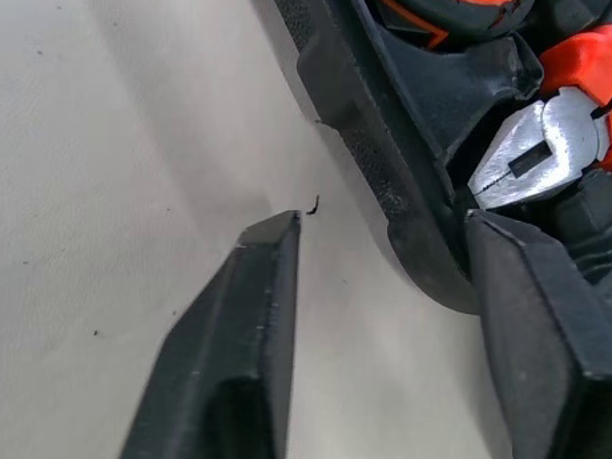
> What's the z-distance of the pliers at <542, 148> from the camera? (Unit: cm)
12.0 cm.
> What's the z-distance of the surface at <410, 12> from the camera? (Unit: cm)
10.8 cm.
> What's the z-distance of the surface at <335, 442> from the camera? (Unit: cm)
12.1 cm.
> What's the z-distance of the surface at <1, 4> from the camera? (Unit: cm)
10.8 cm.
